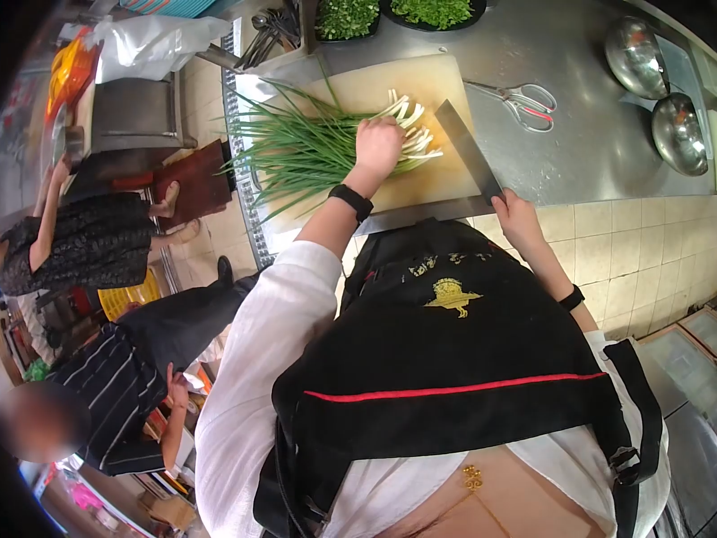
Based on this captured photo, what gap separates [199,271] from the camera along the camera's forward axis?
149.1 centimetres

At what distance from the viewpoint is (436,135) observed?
44.9 centimetres

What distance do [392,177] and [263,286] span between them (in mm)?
316

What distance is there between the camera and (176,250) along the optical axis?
4.945 feet

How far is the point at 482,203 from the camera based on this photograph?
0.487 metres

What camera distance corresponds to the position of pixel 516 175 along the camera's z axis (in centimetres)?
45.4

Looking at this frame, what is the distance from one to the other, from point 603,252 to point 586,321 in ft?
4.001

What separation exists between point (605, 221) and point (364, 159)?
1382 mm

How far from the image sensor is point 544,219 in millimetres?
1082

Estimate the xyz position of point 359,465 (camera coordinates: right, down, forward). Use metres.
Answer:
(-0.003, 0.114, 0.130)

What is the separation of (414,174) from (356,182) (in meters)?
0.157

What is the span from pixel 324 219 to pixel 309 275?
89 millimetres

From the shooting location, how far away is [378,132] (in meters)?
0.385

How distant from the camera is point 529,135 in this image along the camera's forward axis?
0.418m

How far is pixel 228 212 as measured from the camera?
142.7 cm

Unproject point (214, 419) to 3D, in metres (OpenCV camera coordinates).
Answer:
(-0.115, 0.114, 0.167)

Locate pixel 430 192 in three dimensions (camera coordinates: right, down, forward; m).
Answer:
(0.133, -0.144, 0.484)
